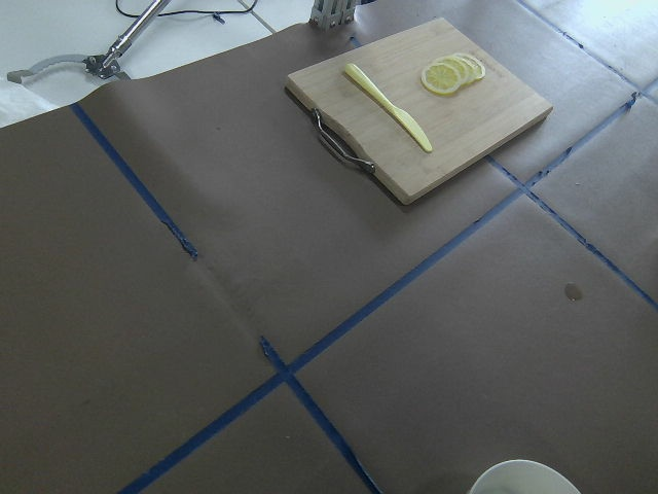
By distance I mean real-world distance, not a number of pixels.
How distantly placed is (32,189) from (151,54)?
41.8 cm

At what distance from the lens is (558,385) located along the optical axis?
1.587 feet

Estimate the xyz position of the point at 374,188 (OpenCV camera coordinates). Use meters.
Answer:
(0.054, -0.073, 0.575)

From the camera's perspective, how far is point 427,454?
1.379ft

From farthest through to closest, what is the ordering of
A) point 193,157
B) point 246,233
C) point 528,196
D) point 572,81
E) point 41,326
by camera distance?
point 572,81 → point 528,196 → point 193,157 → point 246,233 → point 41,326

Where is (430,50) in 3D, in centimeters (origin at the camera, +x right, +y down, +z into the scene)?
(15.3, -30.2, 72.7)

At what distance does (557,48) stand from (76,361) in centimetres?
88.4

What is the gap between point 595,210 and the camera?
0.64 meters

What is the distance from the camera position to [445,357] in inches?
18.68

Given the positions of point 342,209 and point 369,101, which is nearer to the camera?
point 342,209

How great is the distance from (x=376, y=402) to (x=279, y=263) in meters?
0.17

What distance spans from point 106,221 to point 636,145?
0.76 m

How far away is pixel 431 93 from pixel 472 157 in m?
0.12

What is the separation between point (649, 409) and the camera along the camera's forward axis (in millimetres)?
491

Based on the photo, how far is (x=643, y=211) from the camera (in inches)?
25.84

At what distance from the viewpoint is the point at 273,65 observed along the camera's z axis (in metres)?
0.66

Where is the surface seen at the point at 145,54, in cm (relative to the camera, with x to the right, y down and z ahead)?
(-30.7, -32.7, 79.7)

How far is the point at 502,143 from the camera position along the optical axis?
2.149 ft

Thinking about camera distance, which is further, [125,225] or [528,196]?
[528,196]

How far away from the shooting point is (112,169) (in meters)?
0.51

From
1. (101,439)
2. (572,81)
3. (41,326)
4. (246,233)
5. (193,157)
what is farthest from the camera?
(572,81)

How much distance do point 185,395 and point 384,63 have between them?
52.2cm
